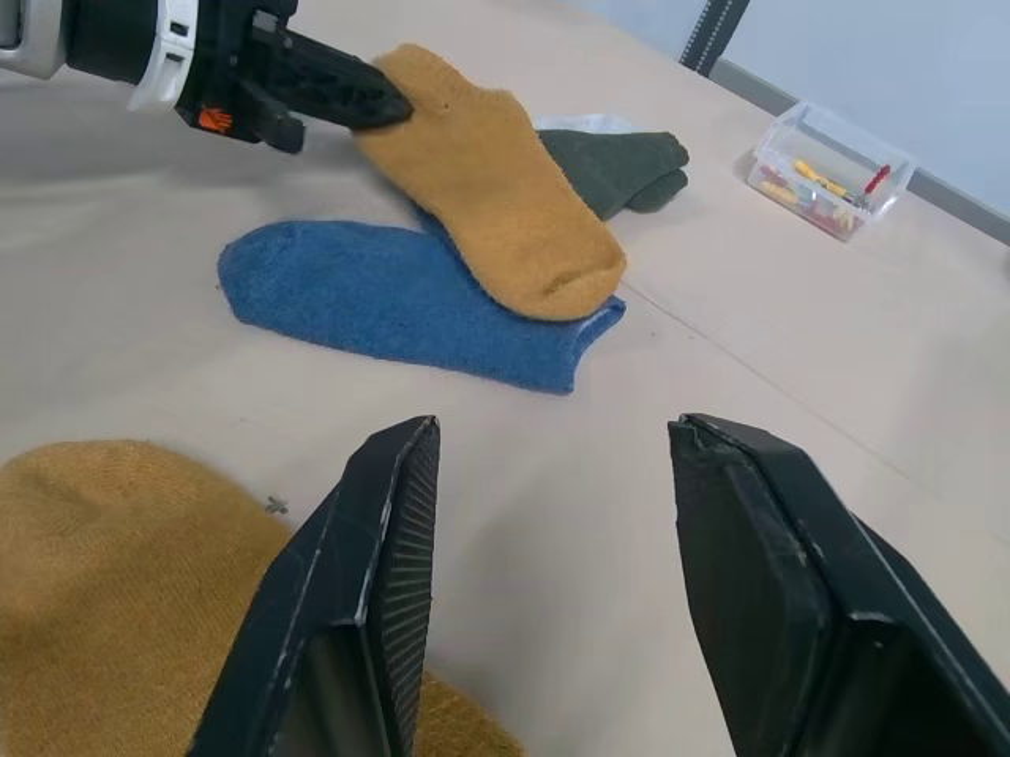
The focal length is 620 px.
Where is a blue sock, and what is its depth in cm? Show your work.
Position in the image: (387, 292)
Edges: (223, 252), (605, 329)
Apparent size = sqrt((605 - 223)^2 + (329 - 252)^2) = 390 px
Real size: about 16.5 cm
Distance from the camera = focal length * real size / apparent size = 620 * 16.5 / 390 = 26.2 cm
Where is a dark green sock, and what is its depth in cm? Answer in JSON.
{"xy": [619, 172], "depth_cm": 35.8}
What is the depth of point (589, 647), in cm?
18.0
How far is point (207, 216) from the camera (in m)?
0.267
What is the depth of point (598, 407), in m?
0.255
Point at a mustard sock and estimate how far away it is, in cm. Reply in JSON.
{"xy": [467, 156], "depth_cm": 30.7}
